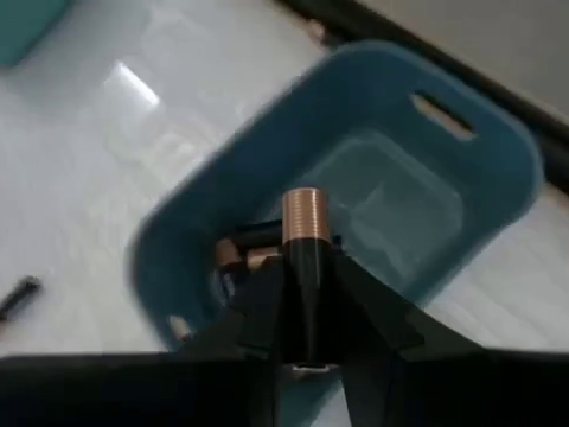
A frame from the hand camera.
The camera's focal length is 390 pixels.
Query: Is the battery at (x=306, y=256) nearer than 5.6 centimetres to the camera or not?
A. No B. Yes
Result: A
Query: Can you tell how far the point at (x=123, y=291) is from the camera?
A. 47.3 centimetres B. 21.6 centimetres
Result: B
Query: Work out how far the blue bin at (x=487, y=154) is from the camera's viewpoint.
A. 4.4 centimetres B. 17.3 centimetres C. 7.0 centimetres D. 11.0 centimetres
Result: B
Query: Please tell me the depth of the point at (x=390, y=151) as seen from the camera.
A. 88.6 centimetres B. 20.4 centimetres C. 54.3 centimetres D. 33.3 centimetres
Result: B
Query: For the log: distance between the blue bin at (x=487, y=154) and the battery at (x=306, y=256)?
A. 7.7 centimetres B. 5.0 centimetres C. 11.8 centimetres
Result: C
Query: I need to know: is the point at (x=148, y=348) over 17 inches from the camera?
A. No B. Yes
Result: A
